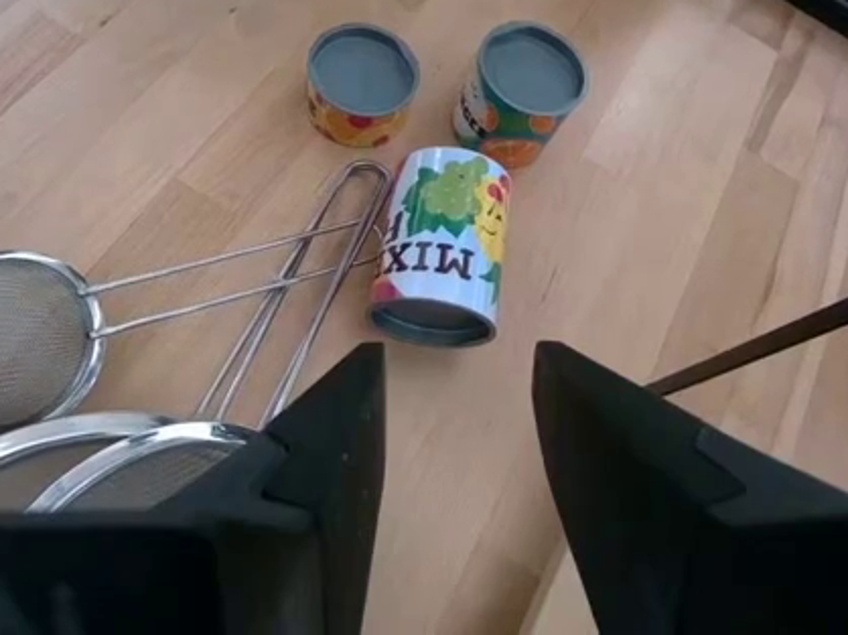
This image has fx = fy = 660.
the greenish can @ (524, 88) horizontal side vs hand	right
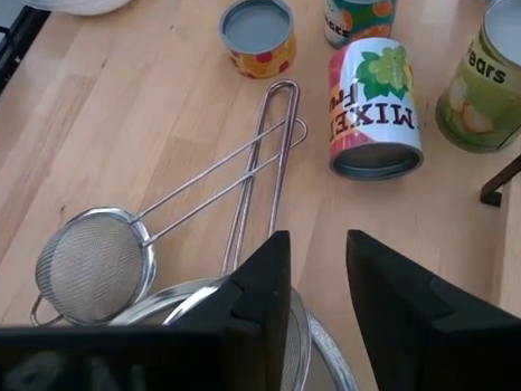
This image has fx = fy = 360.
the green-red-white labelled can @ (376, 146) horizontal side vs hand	right
